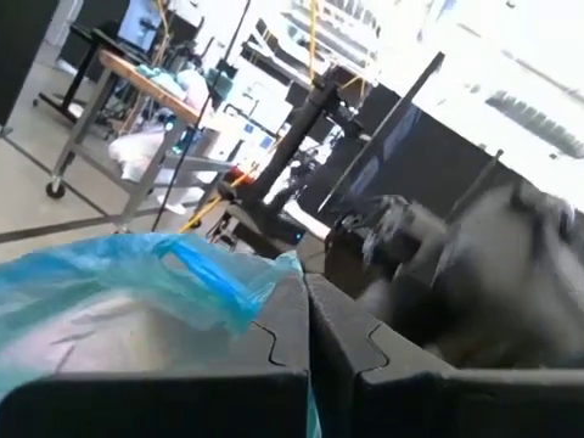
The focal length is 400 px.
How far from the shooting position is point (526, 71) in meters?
4.092

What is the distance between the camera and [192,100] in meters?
2.573

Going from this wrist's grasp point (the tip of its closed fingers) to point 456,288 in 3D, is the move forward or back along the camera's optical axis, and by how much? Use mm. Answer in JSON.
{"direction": "forward", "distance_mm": 92}

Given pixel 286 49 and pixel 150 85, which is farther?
pixel 286 49

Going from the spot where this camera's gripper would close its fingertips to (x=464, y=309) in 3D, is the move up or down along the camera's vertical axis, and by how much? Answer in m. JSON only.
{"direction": "down", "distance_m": 0.024}

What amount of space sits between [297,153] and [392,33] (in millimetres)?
4021

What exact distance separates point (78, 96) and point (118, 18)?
99.4cm

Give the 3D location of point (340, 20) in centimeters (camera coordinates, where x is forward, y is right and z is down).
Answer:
(478.2, 57.1, -239.5)

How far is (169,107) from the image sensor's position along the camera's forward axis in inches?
92.10

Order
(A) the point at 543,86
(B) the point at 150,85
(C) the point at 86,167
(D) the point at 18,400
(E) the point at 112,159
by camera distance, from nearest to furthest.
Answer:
1. (D) the point at 18,400
2. (B) the point at 150,85
3. (E) the point at 112,159
4. (C) the point at 86,167
5. (A) the point at 543,86

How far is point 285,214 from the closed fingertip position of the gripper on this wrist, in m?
0.973

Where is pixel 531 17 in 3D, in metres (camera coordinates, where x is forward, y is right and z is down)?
(3.795, 2.227, -1.882)

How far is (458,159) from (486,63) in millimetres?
2434

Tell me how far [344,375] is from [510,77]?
4.875 m

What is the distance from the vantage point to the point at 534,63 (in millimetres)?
4108

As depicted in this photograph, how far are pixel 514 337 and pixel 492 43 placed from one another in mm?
4813

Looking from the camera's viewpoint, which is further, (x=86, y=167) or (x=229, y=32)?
(x=229, y=32)

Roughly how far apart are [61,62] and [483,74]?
480.8cm

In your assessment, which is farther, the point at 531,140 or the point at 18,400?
the point at 531,140

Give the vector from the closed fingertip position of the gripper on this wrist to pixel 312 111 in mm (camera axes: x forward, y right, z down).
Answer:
(925, 47, -301)

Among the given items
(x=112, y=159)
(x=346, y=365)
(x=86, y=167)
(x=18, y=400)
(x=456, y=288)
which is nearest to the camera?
(x=18, y=400)

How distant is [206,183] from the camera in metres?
3.518

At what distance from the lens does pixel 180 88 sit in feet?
8.350

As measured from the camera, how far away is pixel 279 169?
104.1 cm

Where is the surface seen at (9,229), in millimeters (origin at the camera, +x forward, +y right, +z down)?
(2072, -1564, 57)

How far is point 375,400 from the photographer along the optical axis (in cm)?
5.4

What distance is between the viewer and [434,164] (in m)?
2.386
